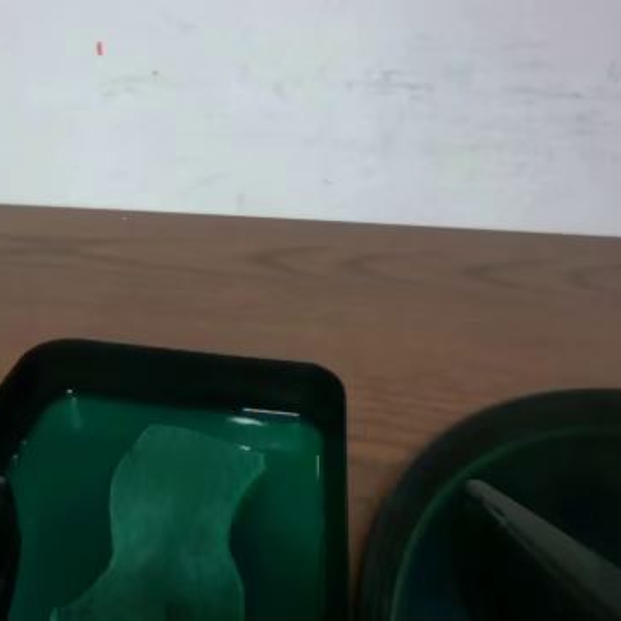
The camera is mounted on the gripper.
How distant is the green sponge at [183, 476] from the gripper fingertips? In millimetres, please. No need to be exact. -> About 182 millimetres
